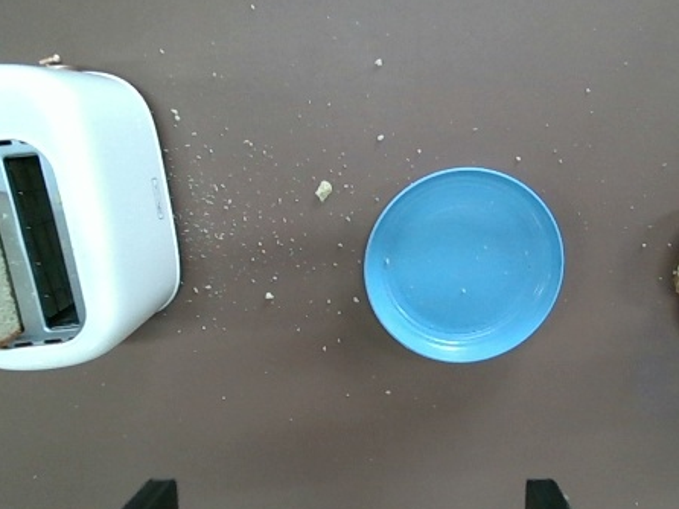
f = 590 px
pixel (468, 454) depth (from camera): 64.3 centimeters
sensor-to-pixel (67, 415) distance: 65.0 centimeters
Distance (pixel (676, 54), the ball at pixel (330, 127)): ball not found
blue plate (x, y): (463, 264)
